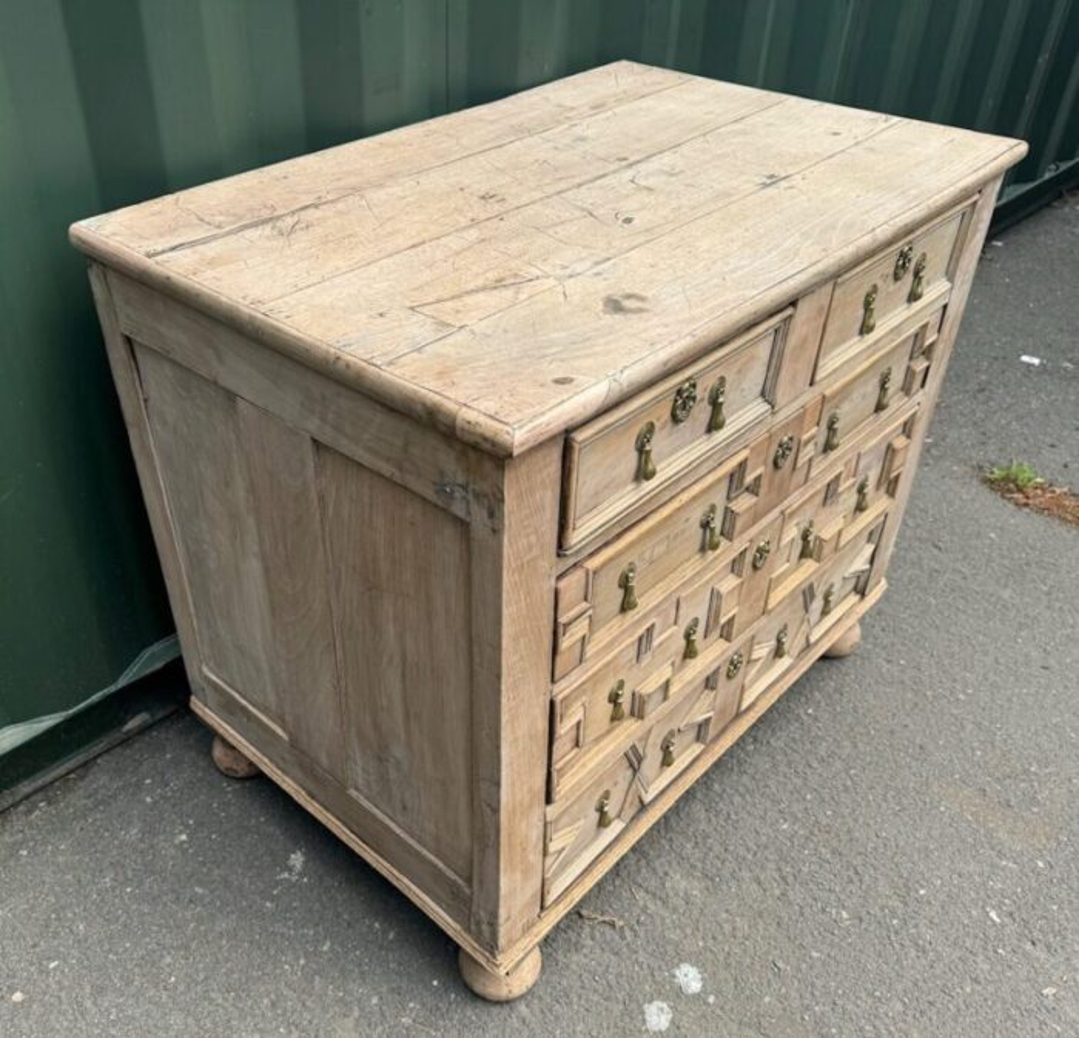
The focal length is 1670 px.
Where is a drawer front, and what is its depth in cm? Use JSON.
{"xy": [680, 542], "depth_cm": 208.1}
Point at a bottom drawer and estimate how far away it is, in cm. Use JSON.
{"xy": [642, 769], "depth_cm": 228.6}
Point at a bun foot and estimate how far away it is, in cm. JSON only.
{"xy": [498, 980], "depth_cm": 221.7}
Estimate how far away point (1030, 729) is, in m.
2.721
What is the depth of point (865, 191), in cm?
219.1
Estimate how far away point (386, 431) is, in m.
1.823
